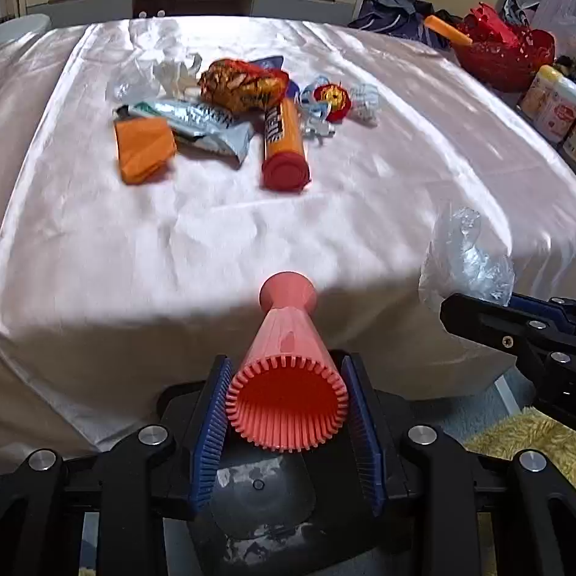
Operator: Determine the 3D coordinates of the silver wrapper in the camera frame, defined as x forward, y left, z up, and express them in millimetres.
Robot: 271, 73, 116
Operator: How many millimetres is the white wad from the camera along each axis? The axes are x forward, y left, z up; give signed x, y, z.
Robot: 327, -70, 159
